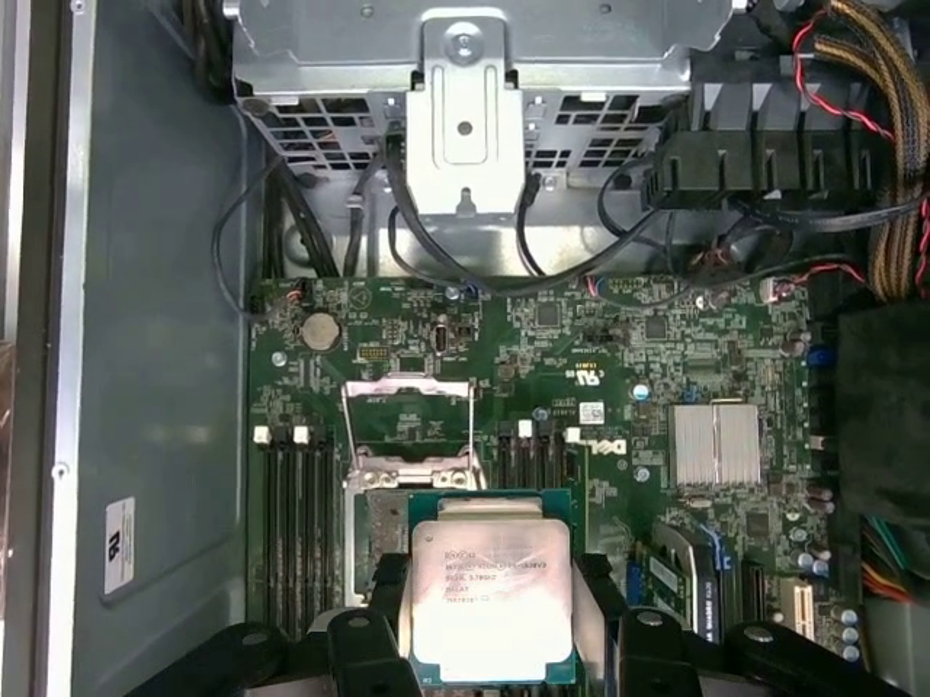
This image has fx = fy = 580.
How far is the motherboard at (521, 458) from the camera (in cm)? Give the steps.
Physical size ≈ 30.0 cm
Edges: (250, 448), (812, 470)
Size in pixels = √((812 - 250)² + (470 - 448)²) = 562 px
Distance from the camera = focal length · physical size / size in pixels = 580 · 30.0 / 562 = 31.0 cm
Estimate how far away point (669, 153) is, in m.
0.242
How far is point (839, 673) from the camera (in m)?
0.093
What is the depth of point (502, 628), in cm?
14.9
